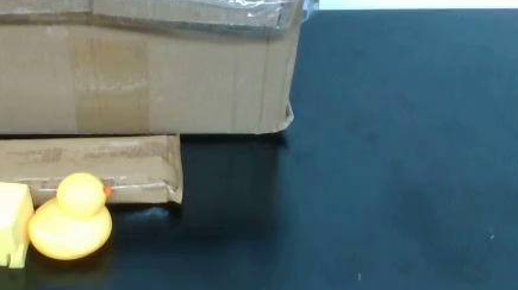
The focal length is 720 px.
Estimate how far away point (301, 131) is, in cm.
53.3
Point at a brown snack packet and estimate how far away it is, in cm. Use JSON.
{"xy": [141, 166], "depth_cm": 46.7}
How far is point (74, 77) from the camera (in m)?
0.482
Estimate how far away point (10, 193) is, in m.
0.428
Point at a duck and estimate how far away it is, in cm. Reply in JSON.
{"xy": [72, 226], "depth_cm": 43.0}
